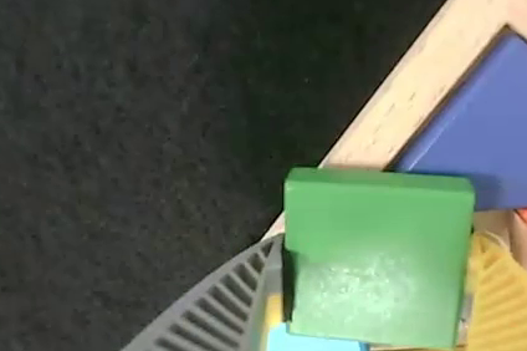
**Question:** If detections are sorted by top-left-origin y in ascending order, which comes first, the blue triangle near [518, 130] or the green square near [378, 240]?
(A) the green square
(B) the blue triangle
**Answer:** (B)

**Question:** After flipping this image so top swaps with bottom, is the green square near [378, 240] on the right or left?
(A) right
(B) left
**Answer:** (A)

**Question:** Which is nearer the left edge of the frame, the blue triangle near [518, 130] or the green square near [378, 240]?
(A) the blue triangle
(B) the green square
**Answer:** (B)

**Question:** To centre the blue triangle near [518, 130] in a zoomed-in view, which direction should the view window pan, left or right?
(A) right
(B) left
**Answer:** (A)

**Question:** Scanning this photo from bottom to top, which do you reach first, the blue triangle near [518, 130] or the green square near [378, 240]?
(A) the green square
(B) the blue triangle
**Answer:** (A)

